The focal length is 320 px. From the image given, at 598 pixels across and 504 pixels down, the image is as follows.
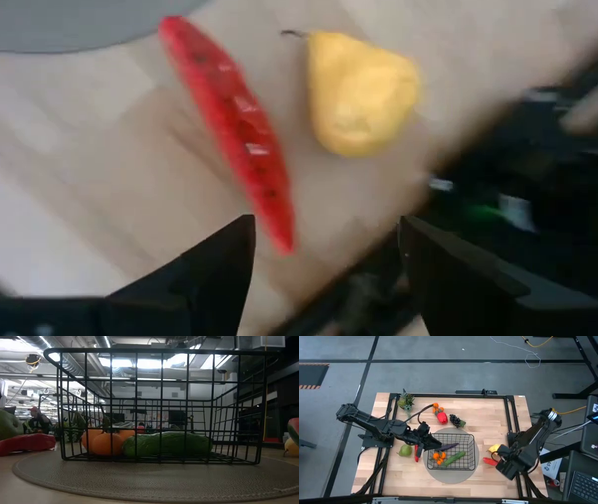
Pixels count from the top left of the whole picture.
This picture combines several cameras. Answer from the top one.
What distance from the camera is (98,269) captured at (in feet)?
0.788

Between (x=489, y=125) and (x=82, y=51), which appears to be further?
(x=489, y=125)

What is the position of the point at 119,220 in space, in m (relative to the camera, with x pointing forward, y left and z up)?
(0.237, 0.132, -0.039)

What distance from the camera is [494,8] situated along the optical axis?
0.261 m

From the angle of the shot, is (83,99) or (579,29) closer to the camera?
(83,99)

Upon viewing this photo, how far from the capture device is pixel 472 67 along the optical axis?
26.6cm

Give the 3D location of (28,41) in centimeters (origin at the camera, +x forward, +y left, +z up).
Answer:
(20.6, 17.3, 8.0)

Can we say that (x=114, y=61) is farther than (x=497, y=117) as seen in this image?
No

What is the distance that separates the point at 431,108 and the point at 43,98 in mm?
284

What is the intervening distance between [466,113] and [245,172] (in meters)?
0.201

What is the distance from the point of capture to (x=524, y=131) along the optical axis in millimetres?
252

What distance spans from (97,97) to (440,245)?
0.231 m

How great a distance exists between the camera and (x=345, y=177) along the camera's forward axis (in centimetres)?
26.1

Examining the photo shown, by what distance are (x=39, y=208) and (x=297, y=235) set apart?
18.6cm

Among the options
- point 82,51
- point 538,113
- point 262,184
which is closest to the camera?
point 262,184

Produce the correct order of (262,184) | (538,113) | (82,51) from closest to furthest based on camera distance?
(262,184) → (82,51) → (538,113)

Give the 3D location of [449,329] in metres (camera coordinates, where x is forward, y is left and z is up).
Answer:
(0.079, -0.037, -0.040)

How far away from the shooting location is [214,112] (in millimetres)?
166

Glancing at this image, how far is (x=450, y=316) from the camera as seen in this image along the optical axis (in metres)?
0.078

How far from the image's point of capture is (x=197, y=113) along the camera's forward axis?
0.233 meters

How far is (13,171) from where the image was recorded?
21.9 centimetres

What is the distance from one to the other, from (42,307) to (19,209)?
0.834ft

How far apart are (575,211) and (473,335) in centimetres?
18.3
